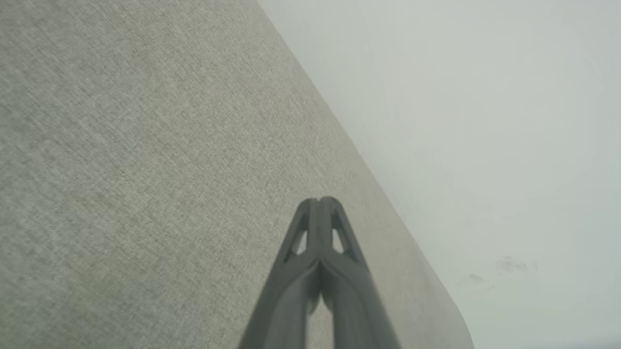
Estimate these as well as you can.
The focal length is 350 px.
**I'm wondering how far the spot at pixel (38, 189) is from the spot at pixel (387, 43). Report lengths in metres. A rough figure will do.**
0.54 m

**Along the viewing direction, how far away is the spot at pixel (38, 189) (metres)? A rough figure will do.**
0.14 m

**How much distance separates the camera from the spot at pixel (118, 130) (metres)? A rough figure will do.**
0.18 m

